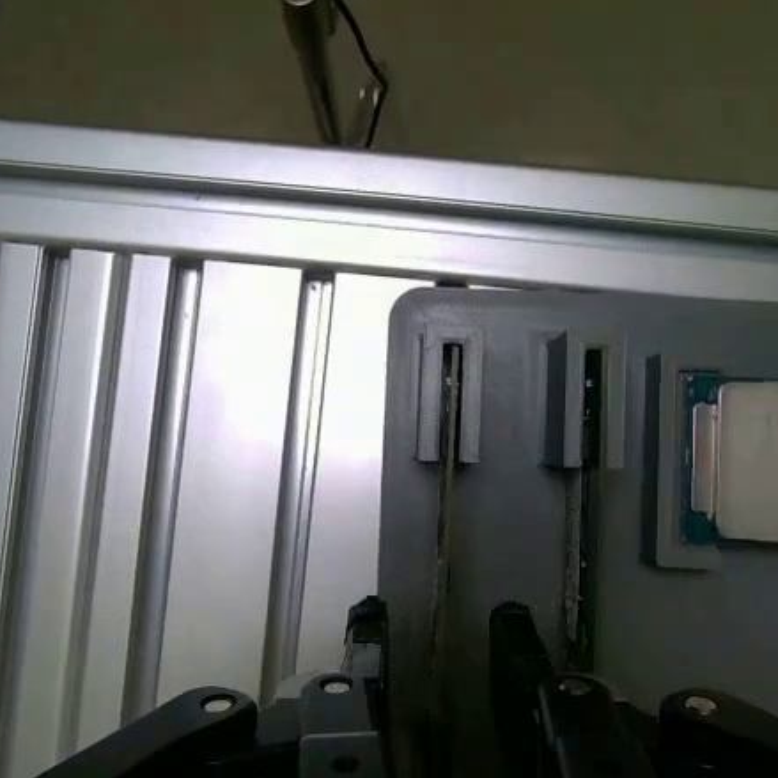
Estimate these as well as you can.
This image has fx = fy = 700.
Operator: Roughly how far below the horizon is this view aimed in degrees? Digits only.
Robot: 84
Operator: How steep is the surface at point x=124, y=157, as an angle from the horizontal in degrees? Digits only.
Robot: 0
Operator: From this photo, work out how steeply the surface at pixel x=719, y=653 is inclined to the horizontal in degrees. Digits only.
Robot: 1
